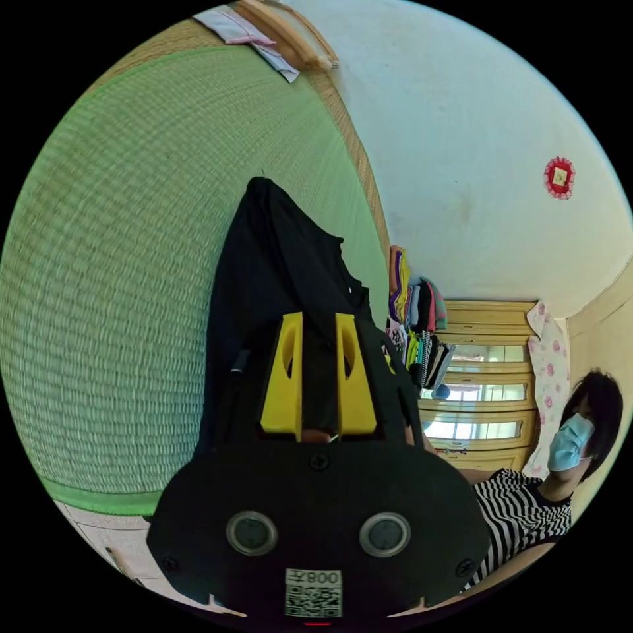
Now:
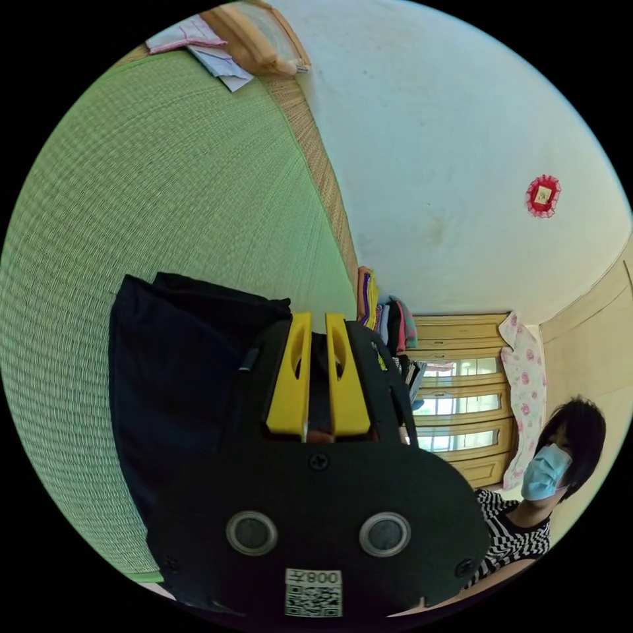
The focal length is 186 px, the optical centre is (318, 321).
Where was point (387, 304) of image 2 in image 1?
[418, 285]
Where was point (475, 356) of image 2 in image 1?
[503, 343]
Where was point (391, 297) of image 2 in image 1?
[422, 278]
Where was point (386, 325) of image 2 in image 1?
[417, 305]
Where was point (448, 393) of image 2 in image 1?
[475, 380]
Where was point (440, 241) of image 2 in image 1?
[468, 220]
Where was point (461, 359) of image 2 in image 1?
[490, 345]
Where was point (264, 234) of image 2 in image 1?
[321, 189]
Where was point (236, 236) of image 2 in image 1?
[304, 184]
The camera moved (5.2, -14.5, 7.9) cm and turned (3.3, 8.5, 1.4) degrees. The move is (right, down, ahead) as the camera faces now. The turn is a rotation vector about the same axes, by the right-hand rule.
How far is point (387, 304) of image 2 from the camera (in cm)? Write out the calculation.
Same point in image 1: (418, 285)
Lens distortion: too large to triangulate
Depth ≈ 227.1 cm
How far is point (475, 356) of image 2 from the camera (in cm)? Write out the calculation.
Same point in image 1: (503, 343)
Lens distortion: too large to triangulate
Depth ≈ 206.3 cm
